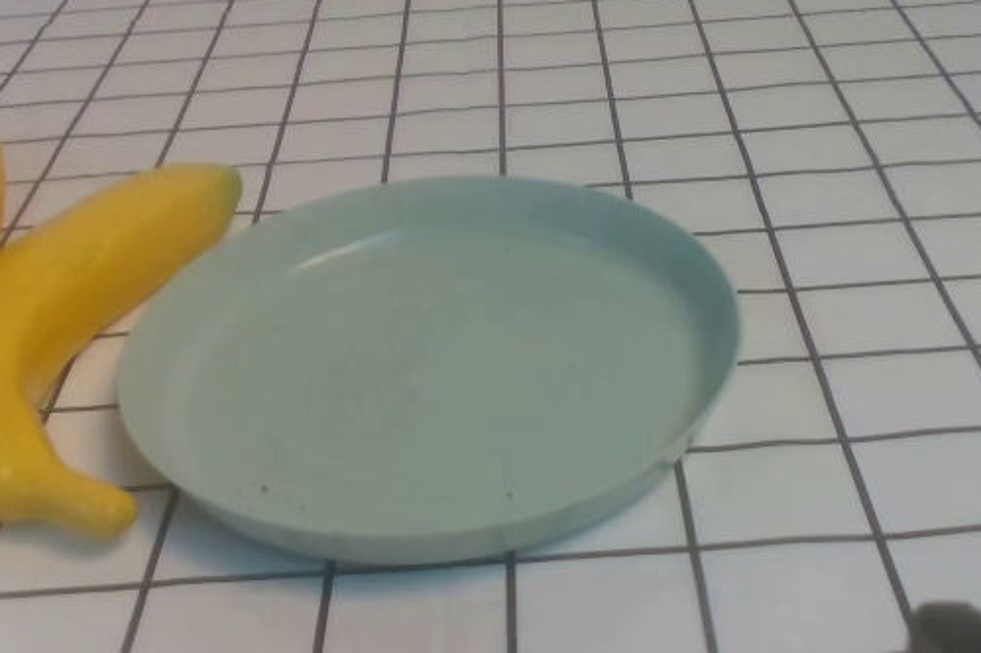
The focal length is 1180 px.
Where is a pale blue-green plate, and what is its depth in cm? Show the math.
Position in the image: (427, 370)
Opposite edges: (121, 389), (736, 352)
Size in pixels = √((736 − 121)² + (389 − 352)²) = 616 px
Physical size ≈ 18.0 cm
Distance = focal length × physical size ÷ size in pixels = 1180 × 18.0 ÷ 616 = 34.5 cm
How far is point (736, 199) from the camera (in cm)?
45.2
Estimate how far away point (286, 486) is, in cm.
33.1
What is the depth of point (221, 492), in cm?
32.9
